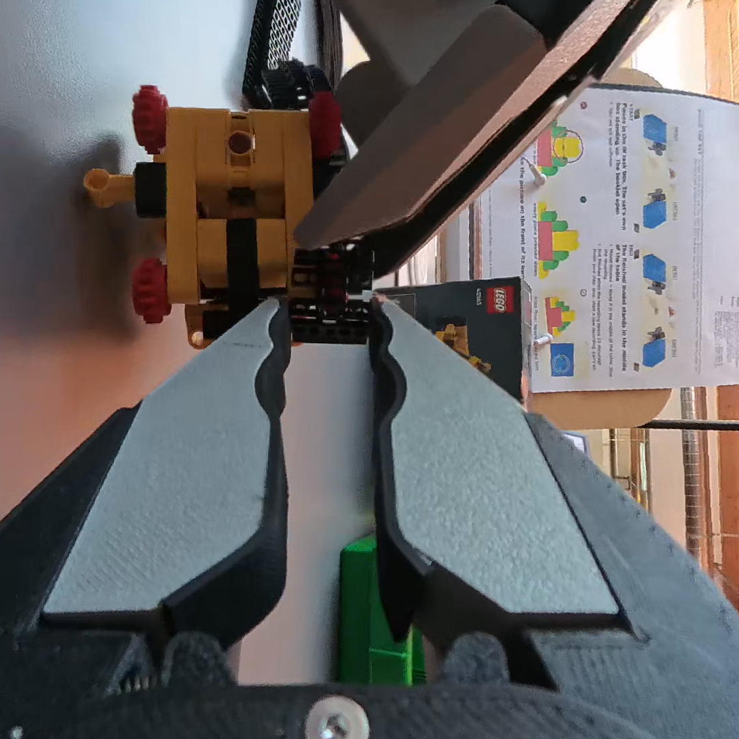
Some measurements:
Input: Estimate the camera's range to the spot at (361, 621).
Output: 359mm
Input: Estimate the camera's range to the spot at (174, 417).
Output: 91mm
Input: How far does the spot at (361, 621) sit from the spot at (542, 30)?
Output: 341mm
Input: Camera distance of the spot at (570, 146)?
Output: 519mm
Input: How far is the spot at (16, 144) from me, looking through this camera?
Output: 130mm
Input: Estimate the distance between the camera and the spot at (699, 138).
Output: 555mm
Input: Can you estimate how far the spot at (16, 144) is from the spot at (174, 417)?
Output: 94mm
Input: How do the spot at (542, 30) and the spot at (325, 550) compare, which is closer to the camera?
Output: the spot at (542, 30)
